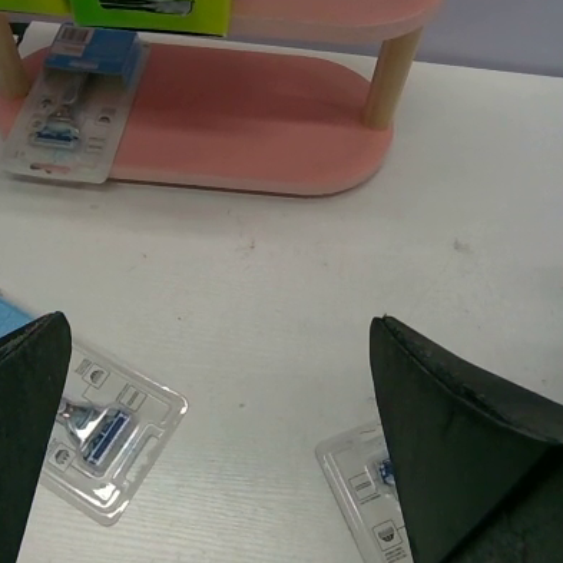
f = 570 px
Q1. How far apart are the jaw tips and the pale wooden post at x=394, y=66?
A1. I estimate 41.2 centimetres.

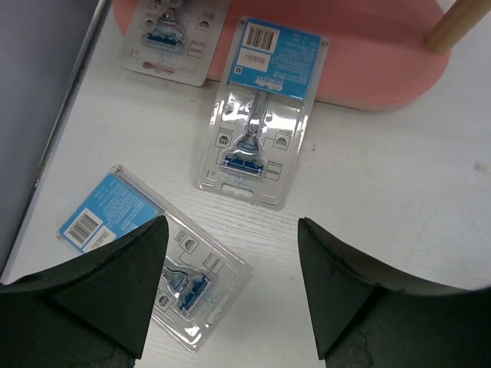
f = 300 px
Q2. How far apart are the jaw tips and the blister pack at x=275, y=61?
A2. I estimate 22.2 centimetres.

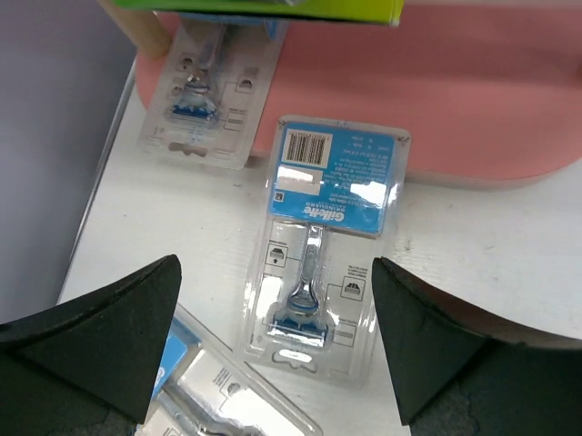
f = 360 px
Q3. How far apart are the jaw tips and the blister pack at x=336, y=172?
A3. I estimate 12.6 centimetres.

